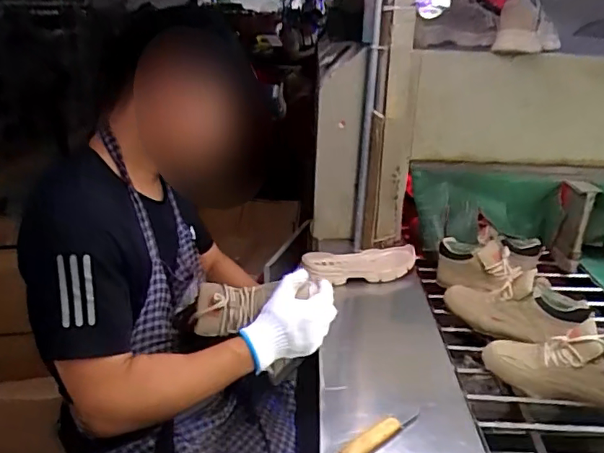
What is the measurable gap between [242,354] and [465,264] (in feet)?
2.33

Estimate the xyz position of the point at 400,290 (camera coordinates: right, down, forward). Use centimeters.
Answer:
(23.6, 15.4, 128.4)

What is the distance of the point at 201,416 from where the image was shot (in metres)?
0.95

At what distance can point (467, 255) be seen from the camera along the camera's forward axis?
4.257ft

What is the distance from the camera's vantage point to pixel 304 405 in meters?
1.39

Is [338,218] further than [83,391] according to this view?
Yes

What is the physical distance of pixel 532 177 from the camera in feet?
4.78

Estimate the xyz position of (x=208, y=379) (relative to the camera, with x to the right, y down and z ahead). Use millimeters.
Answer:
(-133, 219, 761)

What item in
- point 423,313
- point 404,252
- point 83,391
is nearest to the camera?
point 83,391

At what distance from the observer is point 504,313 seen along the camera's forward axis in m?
1.12

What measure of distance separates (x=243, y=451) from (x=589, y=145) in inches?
46.72

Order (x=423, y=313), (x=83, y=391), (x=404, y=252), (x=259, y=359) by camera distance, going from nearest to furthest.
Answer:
(x=83, y=391)
(x=259, y=359)
(x=423, y=313)
(x=404, y=252)

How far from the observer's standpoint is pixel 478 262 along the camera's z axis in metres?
1.27

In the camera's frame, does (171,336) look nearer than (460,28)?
Yes

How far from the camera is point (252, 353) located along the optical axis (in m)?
0.80

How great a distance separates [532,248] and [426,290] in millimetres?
288

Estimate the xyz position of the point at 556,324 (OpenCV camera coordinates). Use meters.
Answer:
(0.500, 0.194, 1.047)

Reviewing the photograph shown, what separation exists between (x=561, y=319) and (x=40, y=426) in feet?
4.94

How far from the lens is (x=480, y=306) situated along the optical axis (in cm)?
115.9

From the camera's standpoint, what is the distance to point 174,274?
2.987 feet

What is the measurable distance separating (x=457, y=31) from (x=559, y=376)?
3.143ft

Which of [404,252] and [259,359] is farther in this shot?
[404,252]

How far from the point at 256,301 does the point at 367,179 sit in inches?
25.78
